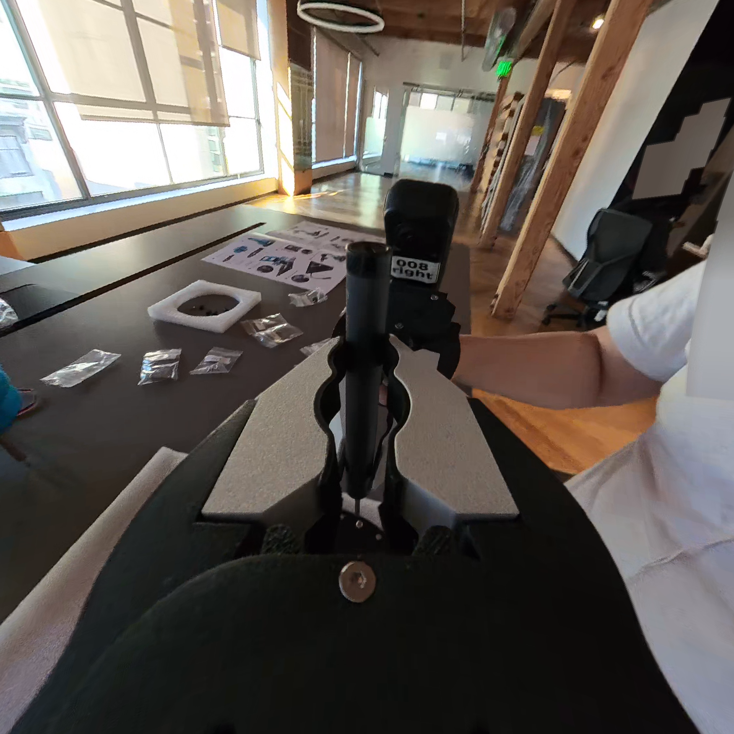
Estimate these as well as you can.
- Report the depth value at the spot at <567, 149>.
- 212.1 centimeters
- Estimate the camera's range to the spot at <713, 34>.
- 310.9 centimeters
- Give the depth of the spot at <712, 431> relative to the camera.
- 20.4 centimeters
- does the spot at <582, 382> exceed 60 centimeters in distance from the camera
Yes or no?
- No
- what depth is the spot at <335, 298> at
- 56.0 centimeters
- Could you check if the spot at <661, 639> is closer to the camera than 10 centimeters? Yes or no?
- No
